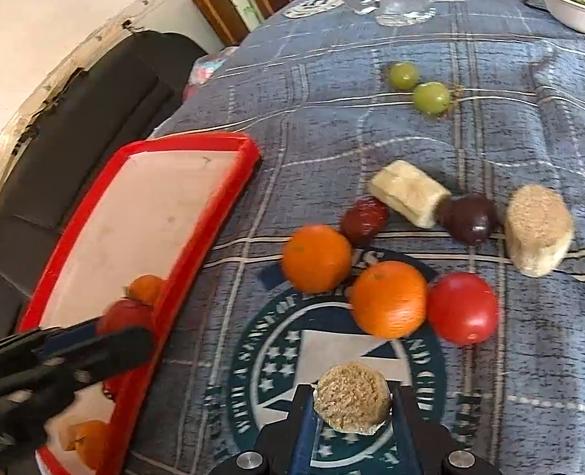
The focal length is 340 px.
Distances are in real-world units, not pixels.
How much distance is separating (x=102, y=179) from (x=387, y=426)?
365 mm

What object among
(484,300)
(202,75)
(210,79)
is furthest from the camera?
(202,75)

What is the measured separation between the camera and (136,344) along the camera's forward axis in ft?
0.44

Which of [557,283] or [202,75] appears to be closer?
[557,283]

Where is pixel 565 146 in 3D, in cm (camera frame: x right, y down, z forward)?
(16.7, -6.9, 16.3)

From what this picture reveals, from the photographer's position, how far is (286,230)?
0.22 m

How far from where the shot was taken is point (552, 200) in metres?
0.12

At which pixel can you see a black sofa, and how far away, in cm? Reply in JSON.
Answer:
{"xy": [119, 86], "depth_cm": 96.2}

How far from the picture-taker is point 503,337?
0.414 ft

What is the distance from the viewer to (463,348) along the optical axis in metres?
0.13

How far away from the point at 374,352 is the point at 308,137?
174mm

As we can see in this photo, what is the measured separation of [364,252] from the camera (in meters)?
0.19

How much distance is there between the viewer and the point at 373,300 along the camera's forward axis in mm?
142

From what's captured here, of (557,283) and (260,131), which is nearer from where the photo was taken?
(557,283)

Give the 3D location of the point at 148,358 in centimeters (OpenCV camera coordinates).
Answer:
(-6.6, 5.0, 13.7)

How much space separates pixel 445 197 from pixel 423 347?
7.6 centimetres

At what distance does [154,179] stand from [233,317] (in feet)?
0.65

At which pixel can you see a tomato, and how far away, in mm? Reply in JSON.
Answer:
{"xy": [463, 307], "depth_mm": 123}

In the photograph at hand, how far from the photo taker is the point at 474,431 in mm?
110
